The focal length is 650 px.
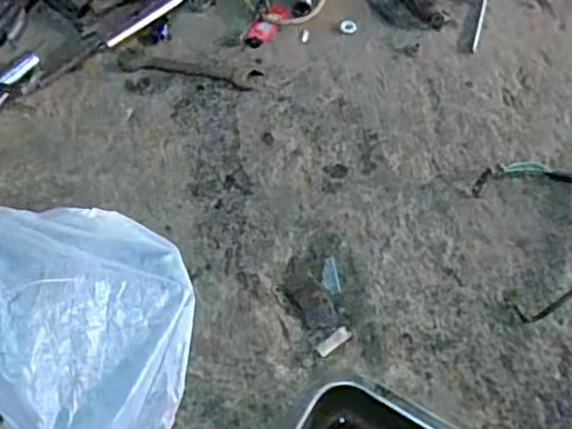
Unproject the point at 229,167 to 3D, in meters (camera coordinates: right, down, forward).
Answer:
(-0.057, -0.047, 0.644)

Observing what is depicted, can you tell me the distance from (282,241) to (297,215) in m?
0.03

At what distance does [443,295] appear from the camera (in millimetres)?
581

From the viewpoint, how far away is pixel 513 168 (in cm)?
64.1

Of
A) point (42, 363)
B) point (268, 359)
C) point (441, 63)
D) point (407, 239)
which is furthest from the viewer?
point (441, 63)

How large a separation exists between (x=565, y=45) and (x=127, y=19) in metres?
0.49

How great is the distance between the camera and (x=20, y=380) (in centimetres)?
42.2

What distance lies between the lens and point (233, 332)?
0.56m

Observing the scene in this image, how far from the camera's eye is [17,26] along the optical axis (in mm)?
732

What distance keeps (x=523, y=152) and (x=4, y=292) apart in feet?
1.64

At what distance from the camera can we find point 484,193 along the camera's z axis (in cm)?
63.0

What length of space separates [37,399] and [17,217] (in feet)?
0.57

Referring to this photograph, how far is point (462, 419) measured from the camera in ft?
1.73

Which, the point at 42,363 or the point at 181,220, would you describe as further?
the point at 181,220

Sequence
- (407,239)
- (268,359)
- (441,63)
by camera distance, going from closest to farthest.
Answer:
1. (268,359)
2. (407,239)
3. (441,63)

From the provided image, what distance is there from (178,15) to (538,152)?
0.42 meters

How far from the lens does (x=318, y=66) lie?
711 mm

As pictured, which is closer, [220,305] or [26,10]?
[220,305]

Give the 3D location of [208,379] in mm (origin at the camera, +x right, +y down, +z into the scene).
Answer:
(-65, 139, 539)

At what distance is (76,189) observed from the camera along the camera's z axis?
0.63 m

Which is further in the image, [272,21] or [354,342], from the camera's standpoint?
[272,21]

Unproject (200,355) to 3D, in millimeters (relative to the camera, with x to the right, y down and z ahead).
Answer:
(-74, 121, 552)

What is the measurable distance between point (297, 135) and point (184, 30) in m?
0.19
